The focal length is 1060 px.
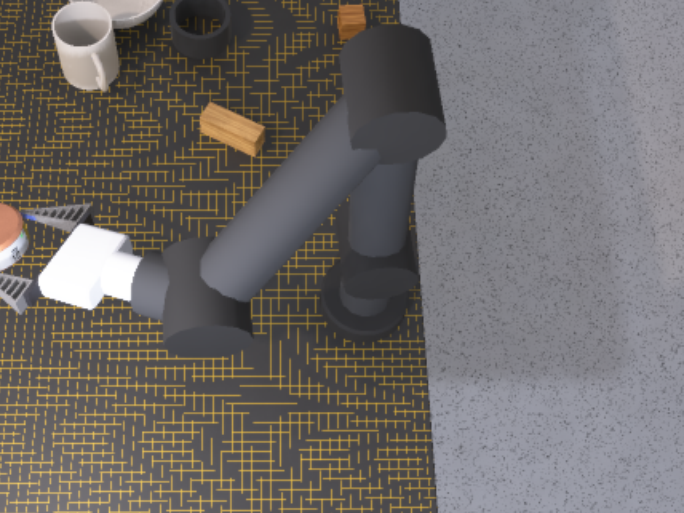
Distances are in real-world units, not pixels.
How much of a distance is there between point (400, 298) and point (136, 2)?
2.093 ft

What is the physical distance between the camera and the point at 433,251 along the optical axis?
246.6cm

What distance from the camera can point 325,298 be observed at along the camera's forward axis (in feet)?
4.615

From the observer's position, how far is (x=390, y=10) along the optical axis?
1674 mm

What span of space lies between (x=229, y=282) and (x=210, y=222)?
44.3 centimetres

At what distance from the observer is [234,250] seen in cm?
104.3

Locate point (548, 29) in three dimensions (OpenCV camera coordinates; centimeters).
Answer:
(54.1, -59.4, 278.4)

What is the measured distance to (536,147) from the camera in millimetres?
2616

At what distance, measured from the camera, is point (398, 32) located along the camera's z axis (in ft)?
3.224

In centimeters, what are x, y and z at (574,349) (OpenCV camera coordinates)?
(52.0, 20.7, 238.6)

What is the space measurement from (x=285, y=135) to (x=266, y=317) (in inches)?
11.46

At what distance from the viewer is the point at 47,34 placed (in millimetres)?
1602

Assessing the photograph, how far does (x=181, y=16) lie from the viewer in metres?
1.619

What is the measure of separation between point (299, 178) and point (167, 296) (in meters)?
0.189

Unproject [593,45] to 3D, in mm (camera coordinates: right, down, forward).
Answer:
(655, -549, 2772)

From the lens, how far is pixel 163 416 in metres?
1.354
